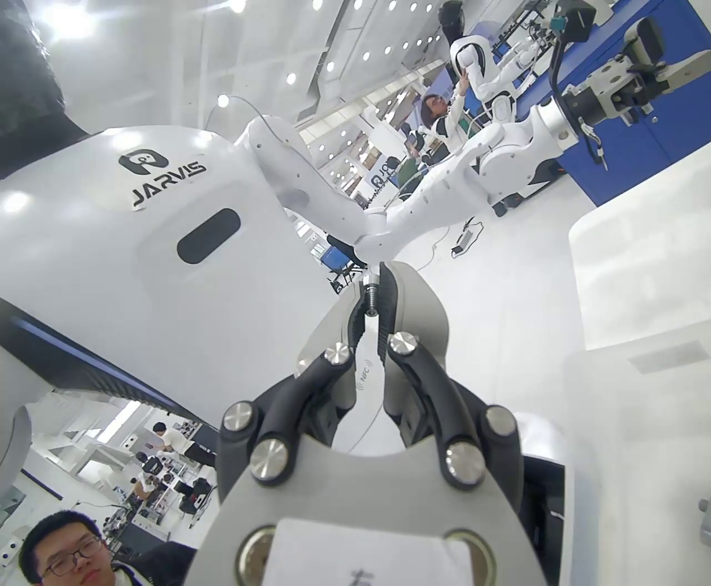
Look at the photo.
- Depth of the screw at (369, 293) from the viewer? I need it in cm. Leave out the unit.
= 12.3
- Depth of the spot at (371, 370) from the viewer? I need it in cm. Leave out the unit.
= 32.9
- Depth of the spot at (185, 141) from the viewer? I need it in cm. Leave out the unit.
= 24.4
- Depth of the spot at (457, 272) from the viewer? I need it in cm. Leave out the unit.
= 251.9
